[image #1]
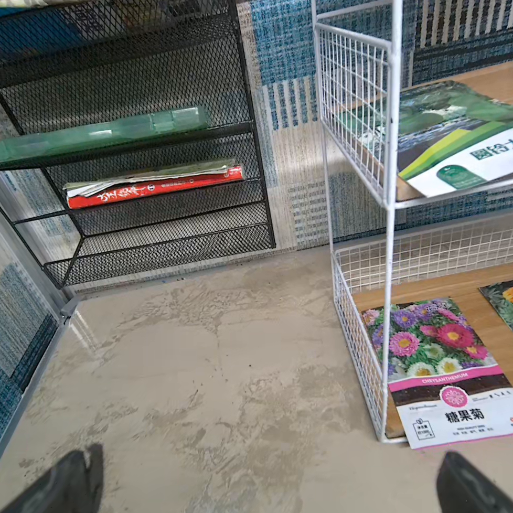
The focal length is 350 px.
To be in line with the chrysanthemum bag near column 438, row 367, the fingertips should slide 7.4 in right.
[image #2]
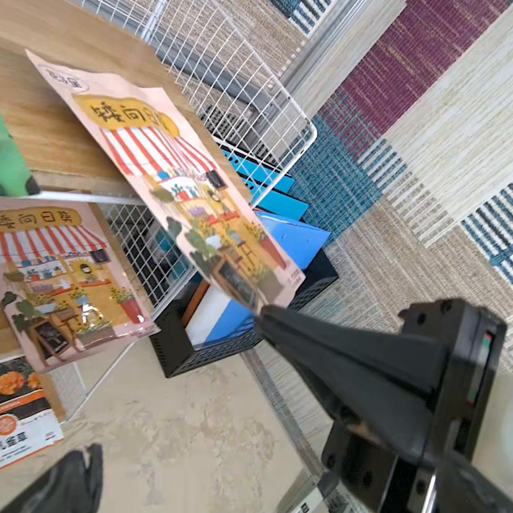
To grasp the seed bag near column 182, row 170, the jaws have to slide left.
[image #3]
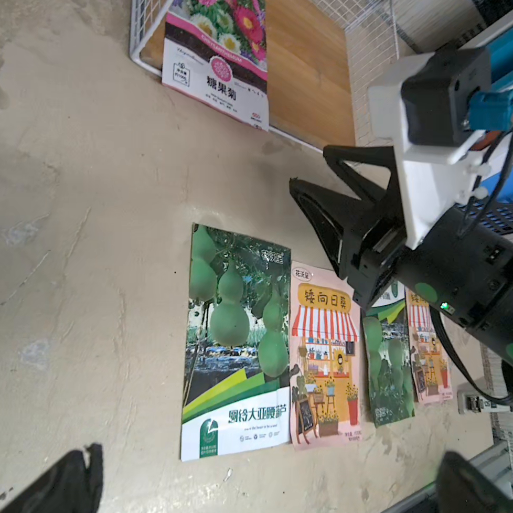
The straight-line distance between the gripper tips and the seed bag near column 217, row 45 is 13.6 in.
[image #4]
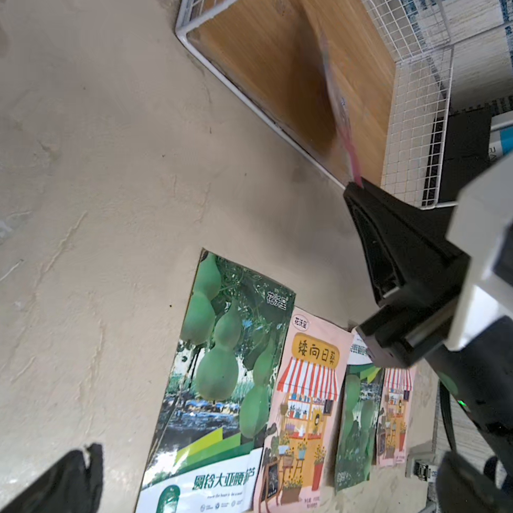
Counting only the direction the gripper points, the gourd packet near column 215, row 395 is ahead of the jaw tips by 5.2 in.
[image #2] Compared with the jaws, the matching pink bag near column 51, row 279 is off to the left.
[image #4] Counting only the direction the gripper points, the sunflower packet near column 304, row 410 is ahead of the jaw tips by 7.4 in.
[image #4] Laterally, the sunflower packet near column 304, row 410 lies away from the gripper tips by 1.5 in right.
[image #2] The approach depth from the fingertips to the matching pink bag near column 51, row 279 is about 8.2 in.
